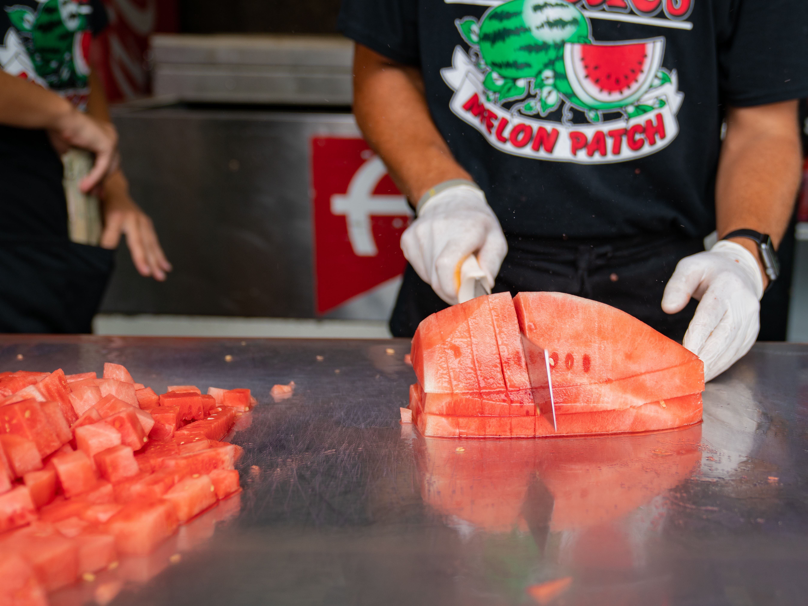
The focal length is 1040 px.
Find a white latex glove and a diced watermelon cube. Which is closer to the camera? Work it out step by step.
White latex glove: pixel (718, 303), depth ~ 96.6 cm
Diced watermelon cube: pixel (142, 526), depth ~ 71.7 cm
Compare the depths: 71.7 < 96.6
Closer to the camera: diced watermelon cube
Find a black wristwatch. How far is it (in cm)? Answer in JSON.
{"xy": [762, 249], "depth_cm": 104.7}
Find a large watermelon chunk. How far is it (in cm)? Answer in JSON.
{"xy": [601, 354], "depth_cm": 88.4}
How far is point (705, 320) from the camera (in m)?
0.96
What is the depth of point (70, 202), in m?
1.31
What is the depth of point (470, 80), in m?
1.13
